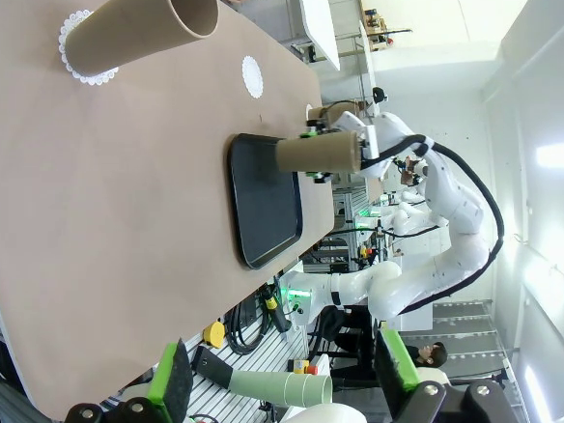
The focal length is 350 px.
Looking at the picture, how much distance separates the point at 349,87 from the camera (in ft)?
13.306

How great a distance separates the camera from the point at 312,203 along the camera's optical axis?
1.071m

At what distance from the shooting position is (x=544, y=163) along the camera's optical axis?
10.094 ft

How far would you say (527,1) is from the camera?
2620 mm

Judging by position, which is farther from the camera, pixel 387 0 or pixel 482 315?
pixel 482 315

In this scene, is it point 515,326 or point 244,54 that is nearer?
point 244,54

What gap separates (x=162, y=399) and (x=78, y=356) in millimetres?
286

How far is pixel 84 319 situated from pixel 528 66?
14.617 feet

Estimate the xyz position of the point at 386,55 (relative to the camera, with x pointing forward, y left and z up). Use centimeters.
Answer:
(393.1, -129.1, 194.4)

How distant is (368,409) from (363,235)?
211.3 centimetres

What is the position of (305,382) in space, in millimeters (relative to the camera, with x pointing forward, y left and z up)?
(754, -55, -402)

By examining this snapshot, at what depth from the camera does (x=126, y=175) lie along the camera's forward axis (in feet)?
1.298

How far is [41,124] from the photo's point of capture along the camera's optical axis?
0.927 ft

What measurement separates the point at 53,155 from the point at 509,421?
0.387 meters

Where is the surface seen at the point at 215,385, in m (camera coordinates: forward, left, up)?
(0.762, 0.161, -0.418)

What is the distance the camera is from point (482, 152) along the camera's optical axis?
506.5cm

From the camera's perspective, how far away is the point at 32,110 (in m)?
0.271

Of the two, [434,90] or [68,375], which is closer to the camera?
[68,375]

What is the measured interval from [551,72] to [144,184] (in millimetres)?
3840

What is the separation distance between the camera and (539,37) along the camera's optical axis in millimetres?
2593

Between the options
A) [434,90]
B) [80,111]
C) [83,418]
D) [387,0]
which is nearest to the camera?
[83,418]

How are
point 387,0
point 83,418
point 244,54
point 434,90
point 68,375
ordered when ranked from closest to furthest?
1. point 83,418
2. point 68,375
3. point 244,54
4. point 387,0
5. point 434,90

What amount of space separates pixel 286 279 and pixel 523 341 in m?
4.344
